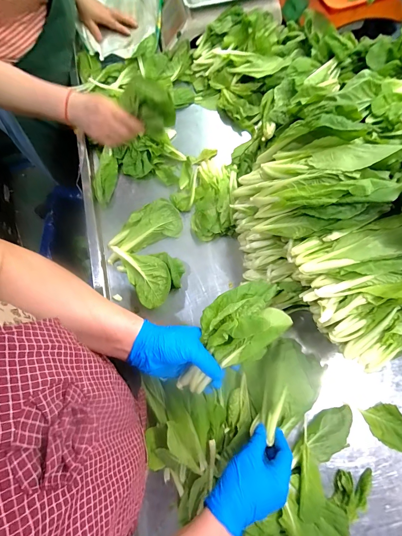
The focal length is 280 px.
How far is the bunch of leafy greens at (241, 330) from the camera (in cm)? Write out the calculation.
Edge pixels: (176, 386), (291, 319)
Actual span ~ 19.0 cm
Apparent span = sqrt((291 - 176)**2 + (386 - 319)**2) = 133 px
Distance from the camera = focal length * actual span / apparent span = 280 * 19.0 / 133 = 40.0 cm
